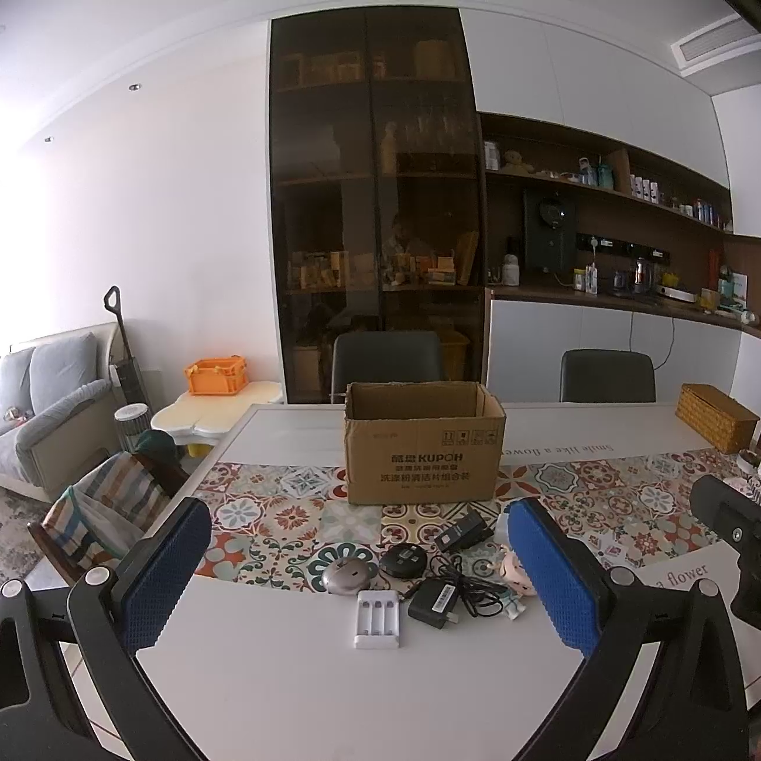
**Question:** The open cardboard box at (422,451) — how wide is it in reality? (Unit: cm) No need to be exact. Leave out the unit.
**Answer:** 23

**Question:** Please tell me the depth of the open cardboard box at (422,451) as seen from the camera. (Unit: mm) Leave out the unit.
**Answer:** 498

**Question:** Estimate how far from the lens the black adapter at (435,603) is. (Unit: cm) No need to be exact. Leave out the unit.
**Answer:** 34

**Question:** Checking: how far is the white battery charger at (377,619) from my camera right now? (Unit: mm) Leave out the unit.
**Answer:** 344

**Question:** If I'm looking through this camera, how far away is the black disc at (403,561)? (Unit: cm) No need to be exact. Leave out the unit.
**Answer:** 40

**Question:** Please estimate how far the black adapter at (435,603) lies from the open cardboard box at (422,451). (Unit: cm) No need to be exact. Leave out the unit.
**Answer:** 22

